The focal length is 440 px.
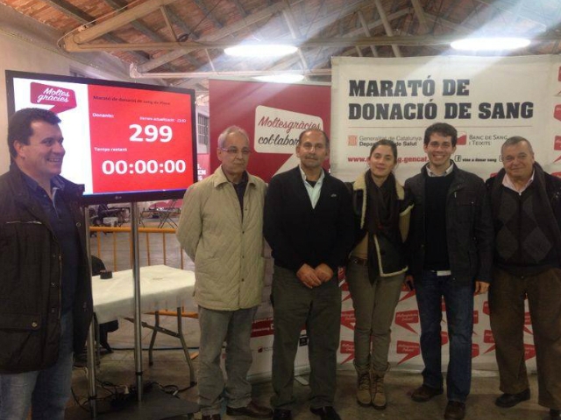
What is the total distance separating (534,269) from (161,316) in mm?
3660

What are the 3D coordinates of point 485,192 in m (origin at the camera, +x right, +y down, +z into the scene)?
(1.21, -0.10, 2.60)

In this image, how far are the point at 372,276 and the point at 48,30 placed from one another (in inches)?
333

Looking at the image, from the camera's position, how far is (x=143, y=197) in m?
2.45

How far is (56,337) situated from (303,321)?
1.36 m

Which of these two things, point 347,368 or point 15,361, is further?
point 347,368

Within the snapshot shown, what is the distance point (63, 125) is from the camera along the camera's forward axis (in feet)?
6.98

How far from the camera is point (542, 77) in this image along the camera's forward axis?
306 cm

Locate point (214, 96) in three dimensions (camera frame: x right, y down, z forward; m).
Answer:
(-0.46, -0.80, 3.08)

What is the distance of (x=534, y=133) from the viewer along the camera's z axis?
3.09 meters

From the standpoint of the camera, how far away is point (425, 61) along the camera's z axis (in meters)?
3.12

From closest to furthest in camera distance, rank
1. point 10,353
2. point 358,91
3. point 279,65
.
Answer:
point 10,353 < point 358,91 < point 279,65

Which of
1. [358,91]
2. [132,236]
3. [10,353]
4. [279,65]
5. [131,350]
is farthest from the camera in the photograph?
[279,65]

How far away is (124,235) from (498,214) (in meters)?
10.0

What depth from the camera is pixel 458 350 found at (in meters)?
2.66

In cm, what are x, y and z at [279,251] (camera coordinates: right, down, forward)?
(-1, 23, 246)

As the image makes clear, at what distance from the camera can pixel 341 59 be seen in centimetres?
311

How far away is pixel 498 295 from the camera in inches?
106

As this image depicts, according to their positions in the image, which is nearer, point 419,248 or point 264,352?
point 419,248

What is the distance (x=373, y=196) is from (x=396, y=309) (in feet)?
3.66

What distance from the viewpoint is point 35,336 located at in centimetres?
160

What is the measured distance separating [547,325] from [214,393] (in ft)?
6.53

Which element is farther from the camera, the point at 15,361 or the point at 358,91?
the point at 358,91
